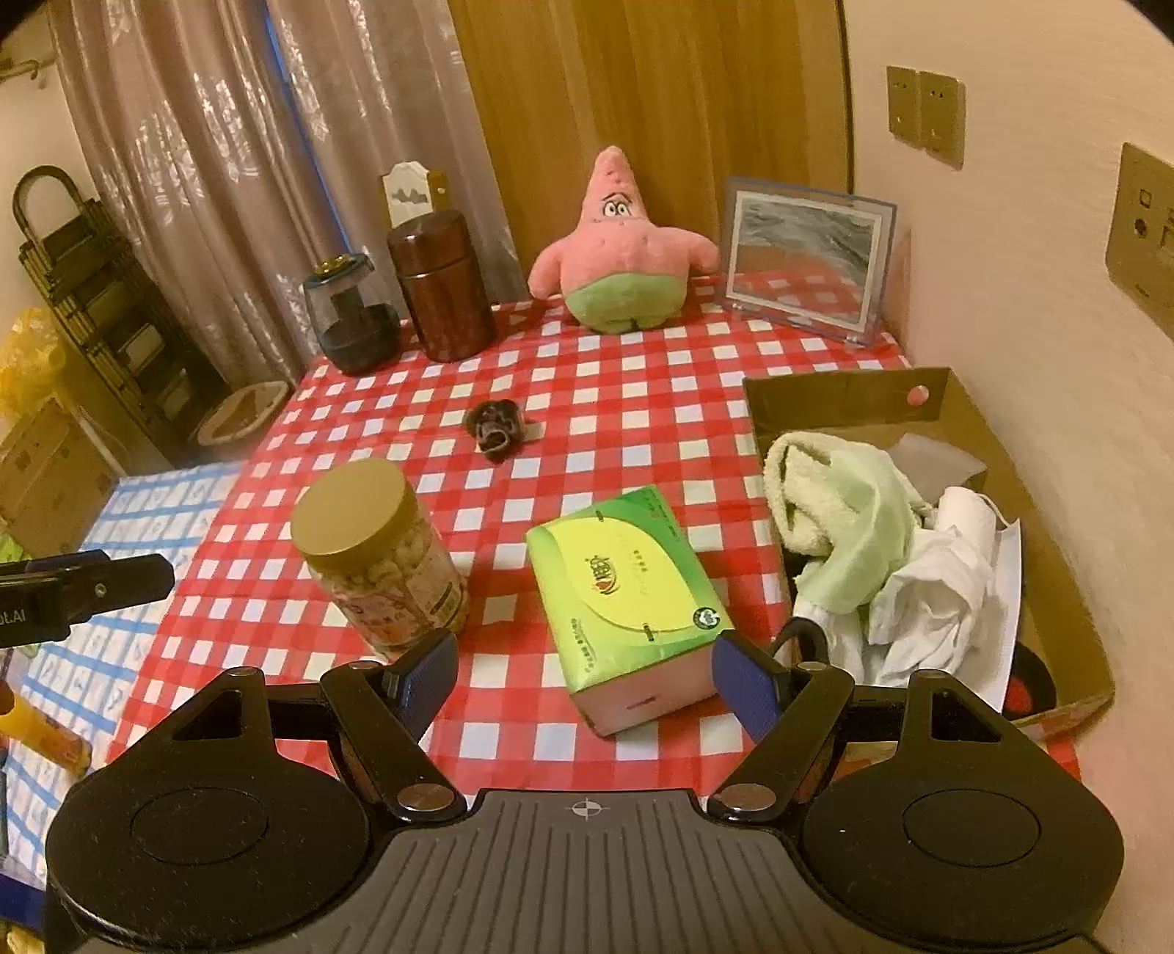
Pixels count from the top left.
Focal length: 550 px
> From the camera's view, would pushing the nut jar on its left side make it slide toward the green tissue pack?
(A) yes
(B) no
A
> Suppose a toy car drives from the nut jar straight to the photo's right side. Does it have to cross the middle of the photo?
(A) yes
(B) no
A
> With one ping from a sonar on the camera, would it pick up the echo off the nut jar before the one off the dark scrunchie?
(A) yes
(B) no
A
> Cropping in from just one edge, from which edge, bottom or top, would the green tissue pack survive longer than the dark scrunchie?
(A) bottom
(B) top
B
